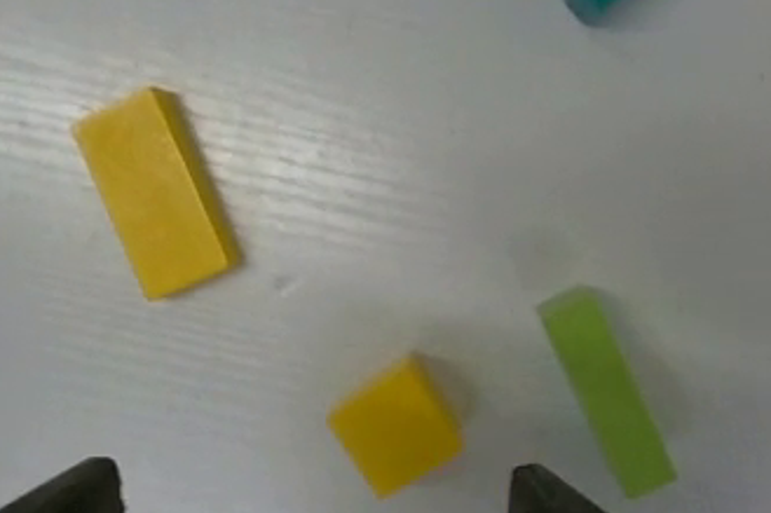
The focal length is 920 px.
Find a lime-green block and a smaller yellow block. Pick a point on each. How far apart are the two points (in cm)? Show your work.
Lime-green block: at (572, 315), depth: about 21.7 cm
Smaller yellow block: at (397, 425), depth: about 22.7 cm
Difference across the image: about 4.9 cm
Depth difference = 22.7 - 21.7 = 1.0 cm
Total distance = sqrt(difference across the image^2 + depth difference^2) = sqrt(4.9^2 + 1.0^2) = 5.0 cm
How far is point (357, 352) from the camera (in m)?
0.249
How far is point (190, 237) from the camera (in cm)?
23.7
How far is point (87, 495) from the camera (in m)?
0.129
